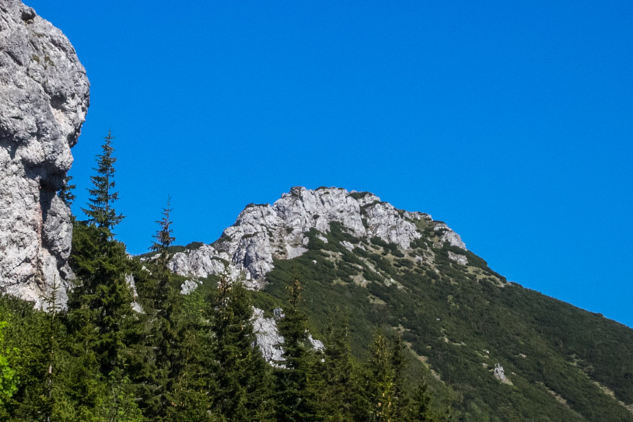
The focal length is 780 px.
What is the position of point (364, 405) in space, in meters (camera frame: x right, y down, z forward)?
(2.73, 12.41, 52.34)

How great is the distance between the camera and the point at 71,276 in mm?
62514

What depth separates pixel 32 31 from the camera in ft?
190

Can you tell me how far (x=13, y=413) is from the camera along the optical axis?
79.5 feet

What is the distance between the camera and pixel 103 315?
150 feet

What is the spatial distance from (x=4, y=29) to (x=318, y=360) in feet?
112

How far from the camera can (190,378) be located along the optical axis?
46.3 m

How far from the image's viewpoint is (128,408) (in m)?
38.3

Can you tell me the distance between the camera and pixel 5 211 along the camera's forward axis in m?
55.0

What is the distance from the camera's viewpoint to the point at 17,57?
56.0 m

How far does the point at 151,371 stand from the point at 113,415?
668 centimetres

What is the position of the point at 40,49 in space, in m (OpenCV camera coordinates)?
(-21.87, -12.78, 58.23)

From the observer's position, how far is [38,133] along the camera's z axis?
186 ft

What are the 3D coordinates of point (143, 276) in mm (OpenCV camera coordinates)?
(-13033, 4879, 57213)
